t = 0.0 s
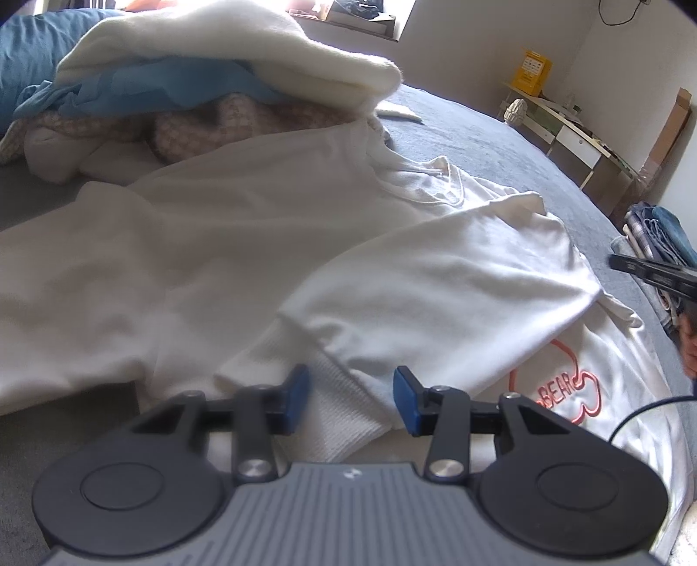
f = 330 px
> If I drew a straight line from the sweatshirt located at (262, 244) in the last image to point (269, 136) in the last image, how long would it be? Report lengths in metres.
The vector from the sweatshirt located at (262, 244) in the last image to point (269, 136) in the last image has a length of 0.109 m.
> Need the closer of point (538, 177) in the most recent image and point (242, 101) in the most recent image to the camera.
Weighing point (538, 177) in the most recent image against point (242, 101) in the most recent image for camera distance, the nearer is point (242, 101) in the most recent image.
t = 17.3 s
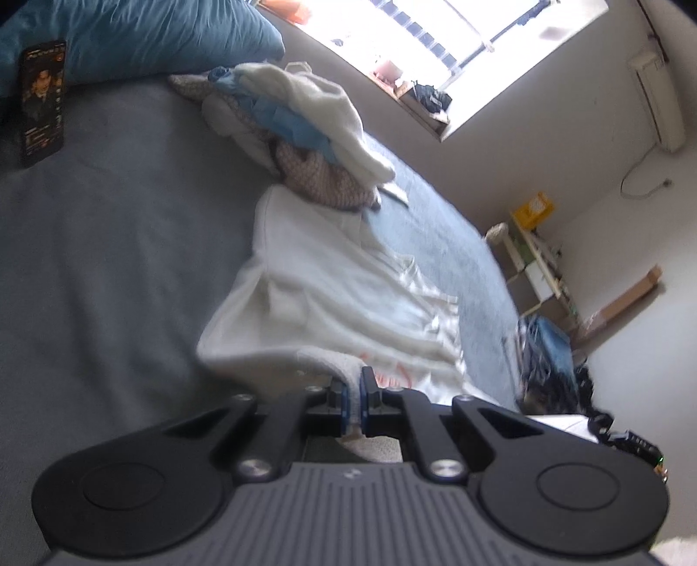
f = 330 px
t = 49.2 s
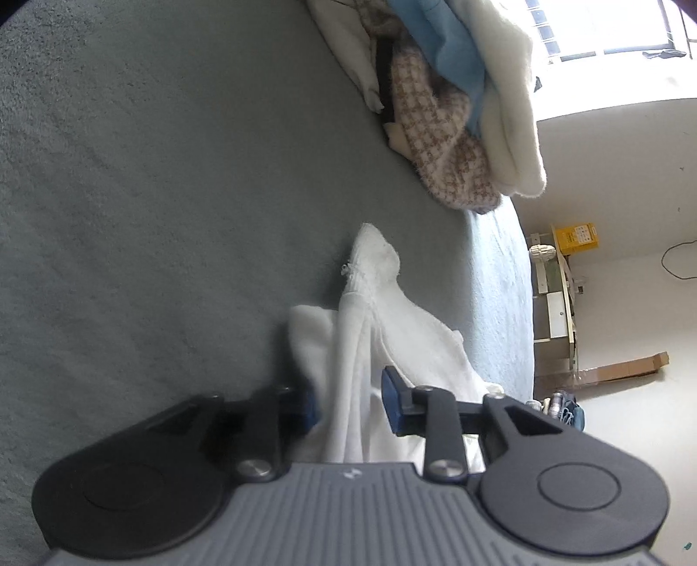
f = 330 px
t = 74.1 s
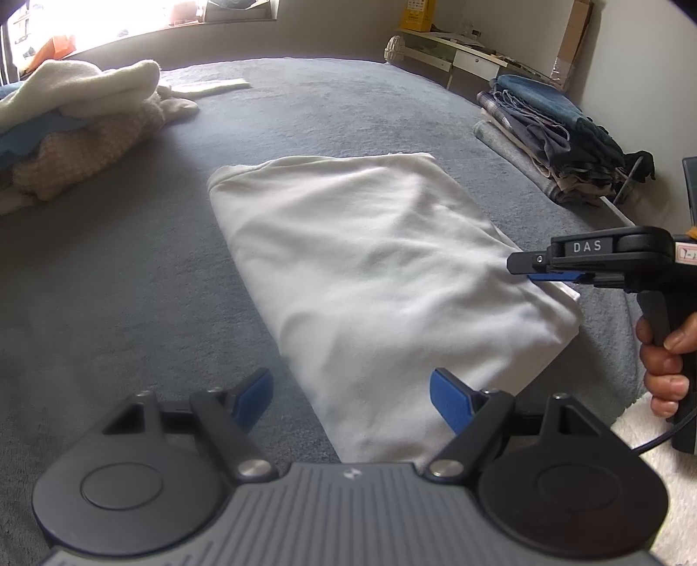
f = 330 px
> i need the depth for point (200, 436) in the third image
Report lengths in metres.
The z-distance from the camera to point (200, 436) in the third image is 0.066 m.
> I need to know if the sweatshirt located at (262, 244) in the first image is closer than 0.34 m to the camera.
yes
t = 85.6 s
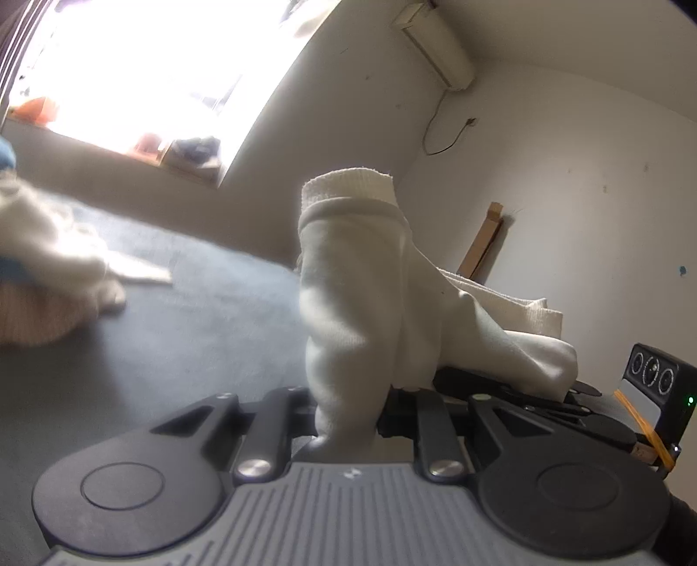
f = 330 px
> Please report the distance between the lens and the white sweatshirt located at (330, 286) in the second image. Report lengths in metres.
Looking through the camera, the white sweatshirt located at (330, 286) in the second image is about 0.486 m away.
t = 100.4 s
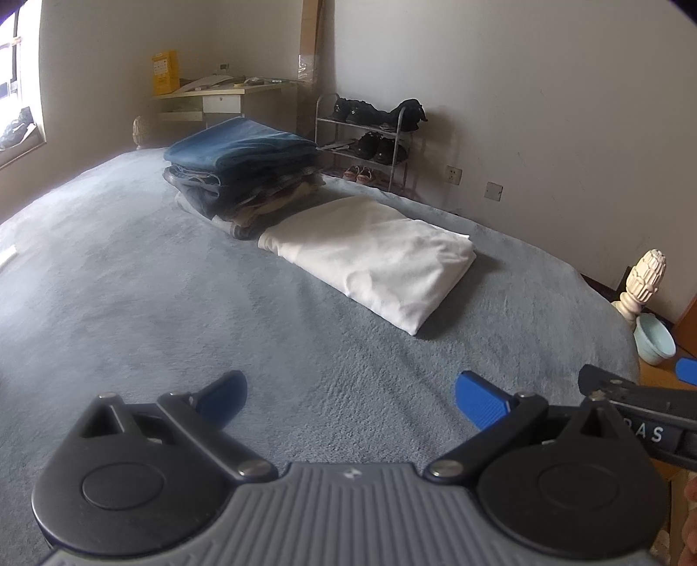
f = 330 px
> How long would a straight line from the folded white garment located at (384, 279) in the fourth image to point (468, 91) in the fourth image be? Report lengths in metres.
Going straight from the folded white garment located at (384, 279) in the fourth image to point (468, 91) in the fourth image covers 1.599 m.
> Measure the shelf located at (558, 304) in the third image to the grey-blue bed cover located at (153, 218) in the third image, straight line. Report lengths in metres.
The vector from the shelf located at (558, 304) in the third image to the grey-blue bed cover located at (153, 218) in the third image has a length of 1.908 m.
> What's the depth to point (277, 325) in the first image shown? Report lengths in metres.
Point (277, 325) in the first image shown has a depth from the camera of 0.173 m.
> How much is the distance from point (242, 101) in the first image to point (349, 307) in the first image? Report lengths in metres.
The actual distance between point (242, 101) in the first image and point (349, 307) in the first image is close to 0.203 m.
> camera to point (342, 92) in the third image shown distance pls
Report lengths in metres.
Point (342, 92) in the third image shown sits 0.218 m from the camera.
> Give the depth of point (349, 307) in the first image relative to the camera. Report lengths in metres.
Relative to the camera, point (349, 307) in the first image sits at a depth of 0.199 m.
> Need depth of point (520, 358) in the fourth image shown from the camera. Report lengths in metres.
The picture puts point (520, 358) in the fourth image shown at a depth of 0.211 m.
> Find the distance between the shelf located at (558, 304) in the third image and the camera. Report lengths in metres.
Relative to the camera, the shelf located at (558, 304) in the third image sits at a depth of 1.548 m.
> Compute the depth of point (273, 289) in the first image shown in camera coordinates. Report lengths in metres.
The camera is separated from point (273, 289) in the first image shown by 0.196 m.
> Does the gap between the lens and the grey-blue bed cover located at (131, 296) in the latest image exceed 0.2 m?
yes
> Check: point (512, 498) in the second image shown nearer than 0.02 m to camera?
no
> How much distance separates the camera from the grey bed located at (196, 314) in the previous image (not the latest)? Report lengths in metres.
The distance from the camera to the grey bed located at (196, 314) in the previous image (not the latest) is 0.674 m.
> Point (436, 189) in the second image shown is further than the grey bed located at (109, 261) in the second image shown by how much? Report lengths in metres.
The depth gap between the grey bed located at (109, 261) in the second image shown and the farther point (436, 189) in the second image shown is 1.785 m.
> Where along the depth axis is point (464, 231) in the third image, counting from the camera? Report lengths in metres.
From the lens, point (464, 231) in the third image is about 0.400 m away.
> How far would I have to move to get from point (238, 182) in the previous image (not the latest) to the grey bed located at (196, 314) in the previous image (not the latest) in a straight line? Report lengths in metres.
The distance of point (238, 182) in the previous image (not the latest) from the grey bed located at (196, 314) in the previous image (not the latest) is about 1.434 m.
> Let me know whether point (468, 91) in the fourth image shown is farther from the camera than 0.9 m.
yes
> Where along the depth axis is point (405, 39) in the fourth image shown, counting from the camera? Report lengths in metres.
From where the picture was taken, point (405, 39) in the fourth image shown is about 1.466 m away.
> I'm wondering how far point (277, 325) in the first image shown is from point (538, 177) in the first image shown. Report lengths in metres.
The real-world distance between point (538, 177) in the first image shown and point (277, 325) in the first image shown is approximately 0.719 m.
